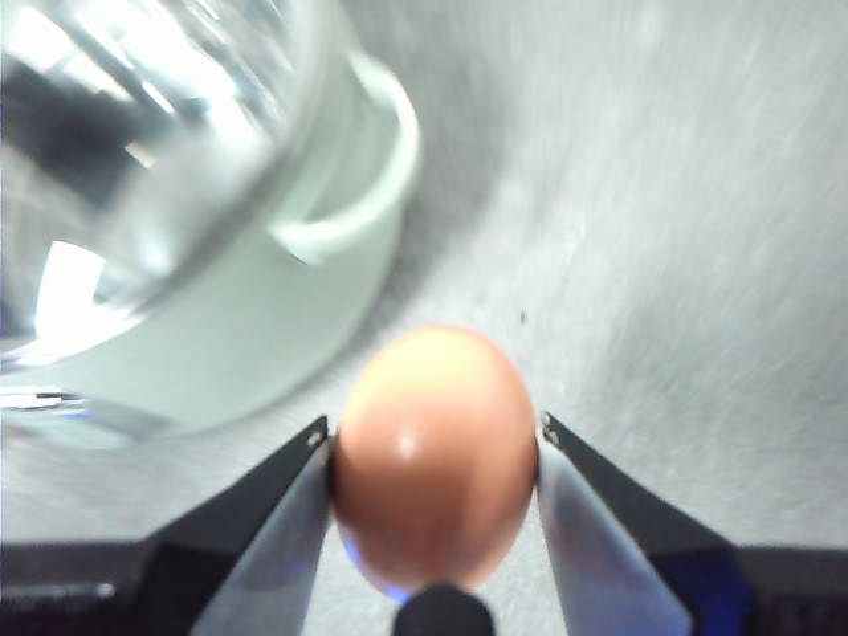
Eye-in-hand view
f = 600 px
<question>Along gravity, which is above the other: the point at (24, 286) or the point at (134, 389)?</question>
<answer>the point at (134, 389)</answer>
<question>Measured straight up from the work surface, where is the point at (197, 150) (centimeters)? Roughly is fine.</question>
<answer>2 cm</answer>
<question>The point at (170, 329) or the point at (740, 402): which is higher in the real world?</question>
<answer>the point at (170, 329)</answer>
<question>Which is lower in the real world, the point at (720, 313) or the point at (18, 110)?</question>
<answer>the point at (720, 313)</answer>
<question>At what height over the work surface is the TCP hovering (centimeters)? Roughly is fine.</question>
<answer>17 cm</answer>
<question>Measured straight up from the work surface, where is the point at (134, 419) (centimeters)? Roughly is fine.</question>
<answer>8 cm</answer>
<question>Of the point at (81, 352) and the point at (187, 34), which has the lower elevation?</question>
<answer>the point at (187, 34)</answer>
